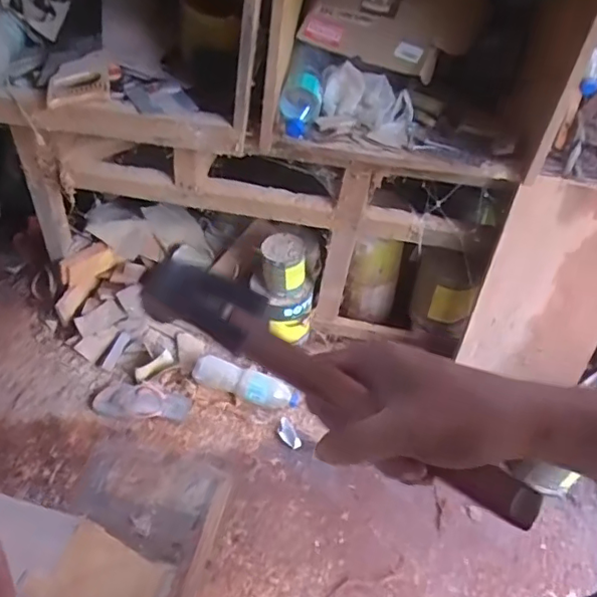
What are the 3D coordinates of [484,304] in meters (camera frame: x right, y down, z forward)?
(0.417, 0.012, 1.316)

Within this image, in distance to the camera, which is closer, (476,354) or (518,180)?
(518,180)

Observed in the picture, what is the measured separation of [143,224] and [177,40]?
609 mm

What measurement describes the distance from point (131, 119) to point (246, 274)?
0.524m

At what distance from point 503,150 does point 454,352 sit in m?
0.612

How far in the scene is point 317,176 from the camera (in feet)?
4.288

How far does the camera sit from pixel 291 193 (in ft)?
4.530

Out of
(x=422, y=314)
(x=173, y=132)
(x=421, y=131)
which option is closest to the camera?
(x=173, y=132)

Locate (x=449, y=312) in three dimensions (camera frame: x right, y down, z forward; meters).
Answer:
(0.382, 0.034, 1.486)

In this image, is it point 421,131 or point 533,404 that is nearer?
point 533,404

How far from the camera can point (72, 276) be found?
1.729m

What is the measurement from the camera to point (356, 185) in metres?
1.305

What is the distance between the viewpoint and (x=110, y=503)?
0.509 meters

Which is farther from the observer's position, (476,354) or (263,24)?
(476,354)

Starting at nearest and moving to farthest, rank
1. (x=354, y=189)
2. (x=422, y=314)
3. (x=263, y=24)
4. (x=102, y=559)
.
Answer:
(x=102, y=559) < (x=263, y=24) < (x=354, y=189) < (x=422, y=314)

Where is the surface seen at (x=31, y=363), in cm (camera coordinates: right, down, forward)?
(-72.3, 17.5, 159.4)

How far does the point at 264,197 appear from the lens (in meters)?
1.398

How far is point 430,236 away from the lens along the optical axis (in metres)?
1.358

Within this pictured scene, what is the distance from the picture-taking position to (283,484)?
4.611 ft

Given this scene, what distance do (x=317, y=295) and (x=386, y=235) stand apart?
27.6 cm

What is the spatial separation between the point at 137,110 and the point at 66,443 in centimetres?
83.7

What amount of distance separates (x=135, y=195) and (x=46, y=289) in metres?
0.529

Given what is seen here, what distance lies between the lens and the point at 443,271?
1509 millimetres
